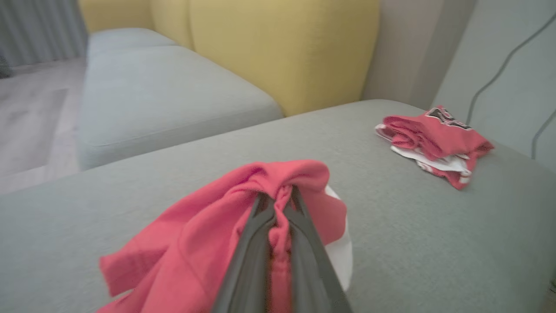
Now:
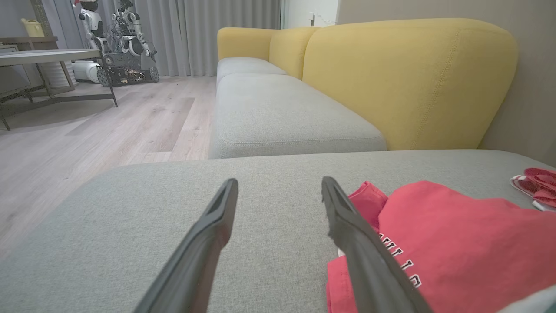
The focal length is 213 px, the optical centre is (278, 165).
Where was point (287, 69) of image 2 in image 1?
[175, 38]
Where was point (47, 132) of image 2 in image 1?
out of view
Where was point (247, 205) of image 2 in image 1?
[97, 233]
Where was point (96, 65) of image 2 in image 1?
out of view
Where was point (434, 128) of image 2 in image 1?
[318, 87]
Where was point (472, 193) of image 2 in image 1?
[342, 150]
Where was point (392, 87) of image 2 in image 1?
[275, 50]
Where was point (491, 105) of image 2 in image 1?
[363, 58]
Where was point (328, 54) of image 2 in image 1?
[212, 17]
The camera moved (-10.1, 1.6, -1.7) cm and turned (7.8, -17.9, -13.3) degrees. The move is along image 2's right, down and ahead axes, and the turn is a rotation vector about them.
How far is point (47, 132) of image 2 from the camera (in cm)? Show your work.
Same point in image 1: out of view, so can't triangulate
Depth by eye ≈ 133.6 cm
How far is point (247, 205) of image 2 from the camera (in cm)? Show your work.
Same point in image 1: (97, 233)
Lens distortion: too large to triangulate
Depth by eye ≈ 29.9 cm
